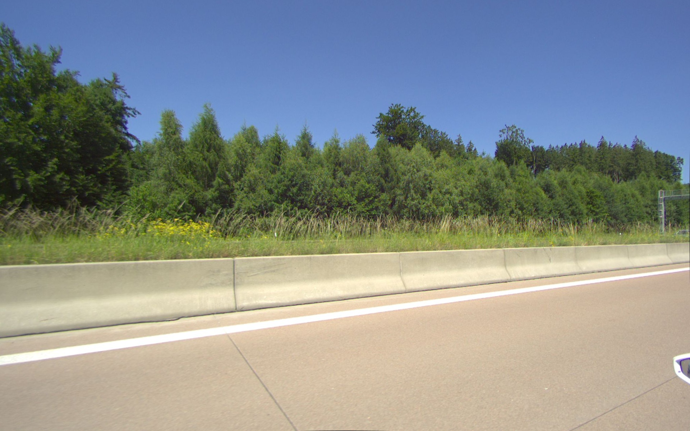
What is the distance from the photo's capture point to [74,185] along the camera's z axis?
3030 centimetres

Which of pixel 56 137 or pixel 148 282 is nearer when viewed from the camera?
pixel 148 282

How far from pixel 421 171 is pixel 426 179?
11.6ft

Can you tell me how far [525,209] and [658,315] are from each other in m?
58.4

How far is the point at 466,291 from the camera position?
7.49m

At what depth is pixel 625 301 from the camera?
685cm

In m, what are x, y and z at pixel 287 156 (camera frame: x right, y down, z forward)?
(-7.30, -7.24, 43.11)

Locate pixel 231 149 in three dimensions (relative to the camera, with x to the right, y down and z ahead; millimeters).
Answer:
(-12963, -7344, 39583)

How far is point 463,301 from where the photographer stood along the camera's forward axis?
6.55m

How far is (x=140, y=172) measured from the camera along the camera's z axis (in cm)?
3896

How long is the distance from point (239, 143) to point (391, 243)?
3584 centimetres

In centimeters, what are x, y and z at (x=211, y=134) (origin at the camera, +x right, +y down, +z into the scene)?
(-1452, -855, 3771)

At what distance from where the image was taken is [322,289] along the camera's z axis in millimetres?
6543

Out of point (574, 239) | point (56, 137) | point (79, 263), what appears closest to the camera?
point (79, 263)

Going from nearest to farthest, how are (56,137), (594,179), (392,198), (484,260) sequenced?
1. (484,260)
2. (56,137)
3. (392,198)
4. (594,179)

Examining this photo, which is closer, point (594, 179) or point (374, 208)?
point (374, 208)

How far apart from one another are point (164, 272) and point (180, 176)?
3380 cm

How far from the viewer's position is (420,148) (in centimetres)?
5487

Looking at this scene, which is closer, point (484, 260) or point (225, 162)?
point (484, 260)

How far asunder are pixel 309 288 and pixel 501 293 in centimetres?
392

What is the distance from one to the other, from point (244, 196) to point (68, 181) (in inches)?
600

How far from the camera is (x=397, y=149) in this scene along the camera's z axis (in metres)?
58.5

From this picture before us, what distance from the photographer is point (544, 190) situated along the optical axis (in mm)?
69323
